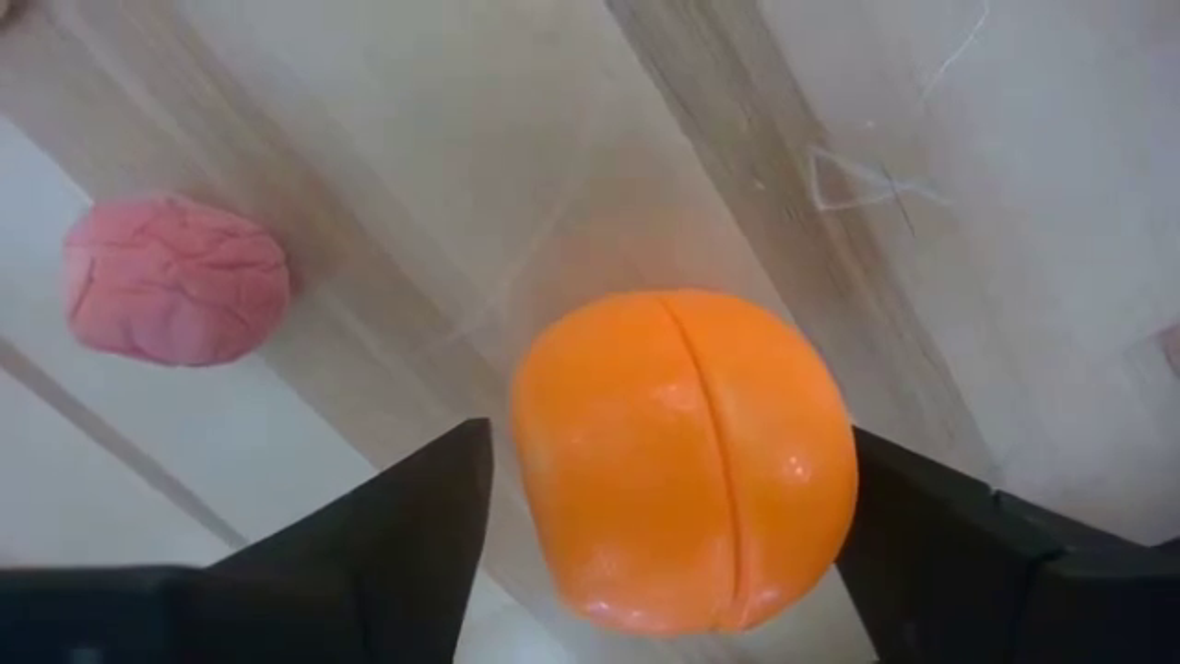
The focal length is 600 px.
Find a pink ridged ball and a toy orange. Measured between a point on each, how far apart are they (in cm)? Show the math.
Pink ridged ball: pixel (177, 279), depth ≈ 8.9 cm
Toy orange: pixel (683, 425), depth ≈ 7.4 cm
Offset in the image plane ≈ 7.6 cm
Depth offset = 8.9 − 7.4 = 1.5 cm
Straight-line distance = √(offset in the image plane² + depth offset²) = √(7.6² + 1.5²) = 7.7 cm
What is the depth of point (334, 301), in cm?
11.2
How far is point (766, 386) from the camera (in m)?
0.08
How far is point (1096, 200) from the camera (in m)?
0.10
